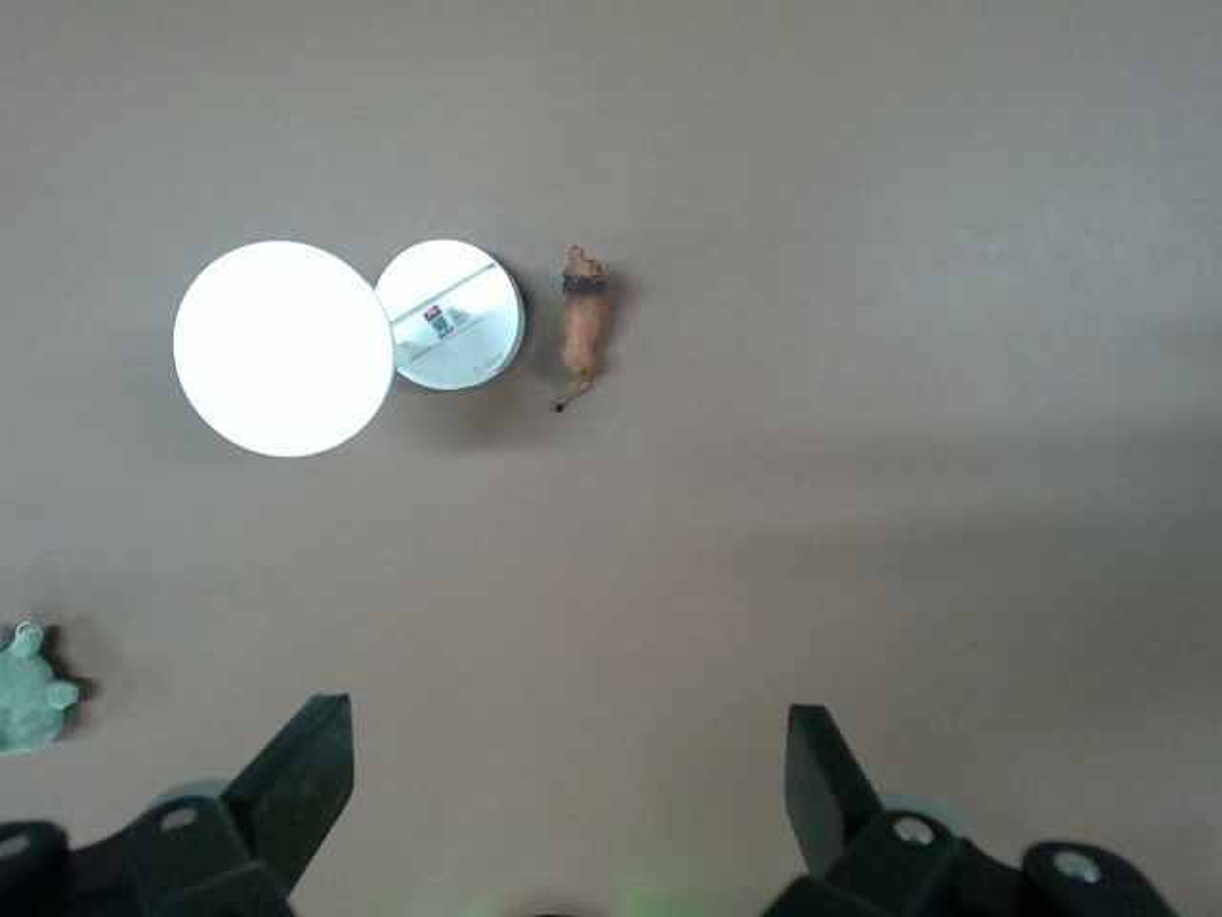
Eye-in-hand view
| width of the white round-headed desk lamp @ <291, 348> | 9.4 cm. |
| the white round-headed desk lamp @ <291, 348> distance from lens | 40.4 cm. |
